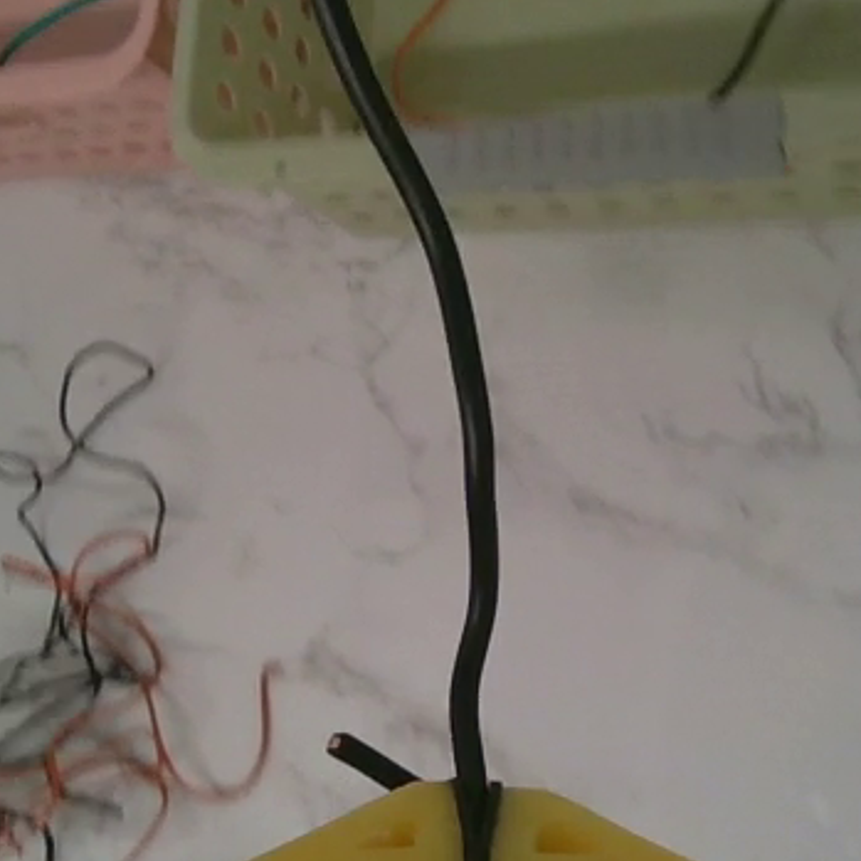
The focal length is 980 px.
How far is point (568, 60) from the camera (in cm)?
28.9
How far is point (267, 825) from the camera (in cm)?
29.9
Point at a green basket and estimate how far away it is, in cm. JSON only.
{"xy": [608, 3], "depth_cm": 28.7}
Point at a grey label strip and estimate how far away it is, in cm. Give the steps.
Position in the image: (642, 141)
Endpoints: (597, 107), (601, 186)
Apparent size = √((601 − 597)² + (186 − 107)²) = 79 px
Actual size ≈ 1.6 cm
Distance = focal length × actual size / apparent size = 980 × 1.6 / 79 = 19.8 cm
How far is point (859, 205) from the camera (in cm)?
24.8
